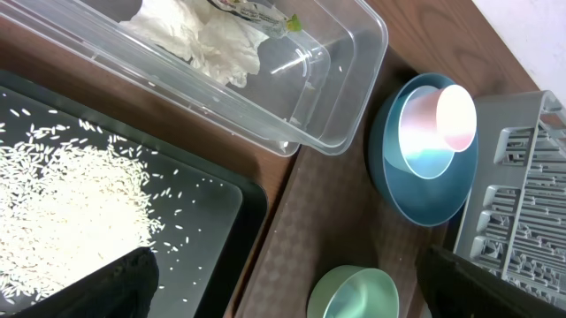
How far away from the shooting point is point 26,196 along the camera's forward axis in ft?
0.70

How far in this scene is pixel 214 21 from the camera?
23.9 cm

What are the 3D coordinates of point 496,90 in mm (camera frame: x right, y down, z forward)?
(404, -132, 542)

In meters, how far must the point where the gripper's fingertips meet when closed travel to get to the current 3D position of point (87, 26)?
0.20

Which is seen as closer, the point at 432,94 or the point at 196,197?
the point at 196,197

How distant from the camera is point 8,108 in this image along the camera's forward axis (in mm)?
208

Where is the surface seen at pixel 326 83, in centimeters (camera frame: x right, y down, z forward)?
(4.6, -8.3, 31.3)

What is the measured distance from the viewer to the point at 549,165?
46.9cm

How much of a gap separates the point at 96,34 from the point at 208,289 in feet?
0.79

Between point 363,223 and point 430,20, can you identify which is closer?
point 363,223

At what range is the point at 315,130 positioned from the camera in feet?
0.93

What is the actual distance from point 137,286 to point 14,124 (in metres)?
0.21

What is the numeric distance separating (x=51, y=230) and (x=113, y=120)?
9.8cm

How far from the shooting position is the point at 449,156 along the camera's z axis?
1.203 ft

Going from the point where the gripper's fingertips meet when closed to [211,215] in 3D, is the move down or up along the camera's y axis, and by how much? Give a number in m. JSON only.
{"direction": "down", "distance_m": 0.022}

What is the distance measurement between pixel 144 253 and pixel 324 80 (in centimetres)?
27.3

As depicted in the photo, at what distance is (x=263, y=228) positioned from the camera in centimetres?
31.5

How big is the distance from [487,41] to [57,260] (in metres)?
0.69

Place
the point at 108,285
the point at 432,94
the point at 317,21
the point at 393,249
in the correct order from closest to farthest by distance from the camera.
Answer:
the point at 108,285, the point at 317,21, the point at 432,94, the point at 393,249

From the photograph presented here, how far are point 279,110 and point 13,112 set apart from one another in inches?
8.77

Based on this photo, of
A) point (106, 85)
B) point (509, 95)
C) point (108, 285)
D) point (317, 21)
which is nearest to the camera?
point (108, 285)

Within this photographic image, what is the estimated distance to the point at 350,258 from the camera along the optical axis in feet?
1.23

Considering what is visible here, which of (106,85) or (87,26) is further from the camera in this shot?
(106,85)

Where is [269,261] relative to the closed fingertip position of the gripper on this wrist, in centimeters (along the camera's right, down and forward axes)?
(-1.6, 8.0, 22.3)

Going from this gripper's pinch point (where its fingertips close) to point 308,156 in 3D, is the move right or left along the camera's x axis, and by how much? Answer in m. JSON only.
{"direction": "right", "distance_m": 0.028}

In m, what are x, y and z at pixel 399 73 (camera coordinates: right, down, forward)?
(0.165, -0.124, 0.412)

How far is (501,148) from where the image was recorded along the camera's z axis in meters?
0.44
